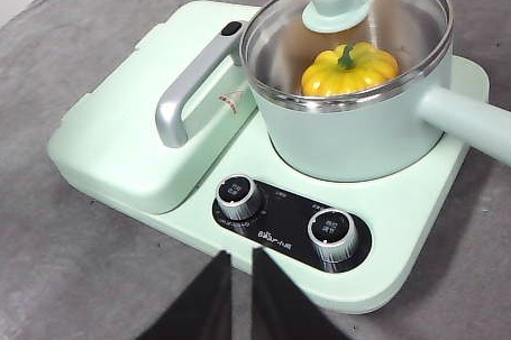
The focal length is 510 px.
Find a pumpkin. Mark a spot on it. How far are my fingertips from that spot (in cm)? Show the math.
Where the fingertips would meet: pixel (243, 267), depth ~ 12.3 cm
Pumpkin: pixel (349, 71), depth ~ 40.4 cm
Ahead = object depth - fingertip depth = 40.4 - 12.3 = 28.1 cm
Right of the fingertips ~ 8.7 cm
Down from the fingertips ~ -8.9 cm
Total distance = sqrt(ahead**2 + right**2 + down**2) = sqrt(28.1**2 + 8.7**2 + (-8.9)**2) = 30.7 cm
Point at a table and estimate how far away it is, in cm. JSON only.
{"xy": [6, 181], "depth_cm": 61.3}
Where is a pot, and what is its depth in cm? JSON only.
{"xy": [354, 130], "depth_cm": 35.0}
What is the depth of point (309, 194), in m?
0.40
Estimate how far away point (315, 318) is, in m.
0.09
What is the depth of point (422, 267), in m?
0.39
